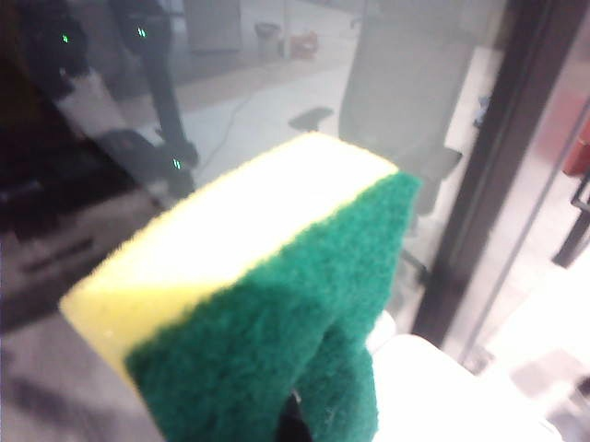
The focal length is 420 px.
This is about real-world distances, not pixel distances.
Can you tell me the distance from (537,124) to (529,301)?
152.8 centimetres

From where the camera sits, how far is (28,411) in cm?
61.6

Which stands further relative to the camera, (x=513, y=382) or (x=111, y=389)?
(x=513, y=382)

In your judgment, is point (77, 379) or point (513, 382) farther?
point (513, 382)

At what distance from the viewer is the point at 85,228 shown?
35.35 inches

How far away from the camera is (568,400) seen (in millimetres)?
1491

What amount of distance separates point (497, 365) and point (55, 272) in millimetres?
1512

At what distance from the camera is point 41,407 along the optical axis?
2.041 feet

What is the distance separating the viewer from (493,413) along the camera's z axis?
652 millimetres

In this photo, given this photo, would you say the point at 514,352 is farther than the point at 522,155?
Yes

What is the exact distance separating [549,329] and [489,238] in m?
1.304

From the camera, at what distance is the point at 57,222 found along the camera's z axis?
906mm

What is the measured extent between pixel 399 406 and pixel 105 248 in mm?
635

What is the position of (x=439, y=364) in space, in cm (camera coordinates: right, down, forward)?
(23.3, 24.3, 71.7)

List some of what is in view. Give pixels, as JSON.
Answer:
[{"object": "rectangular yellow foam sponge", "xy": [248, 304]}]

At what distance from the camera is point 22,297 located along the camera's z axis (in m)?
0.770

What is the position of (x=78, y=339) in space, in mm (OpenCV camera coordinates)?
(-382, 200, 717)

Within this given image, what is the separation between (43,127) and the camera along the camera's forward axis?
1114 millimetres
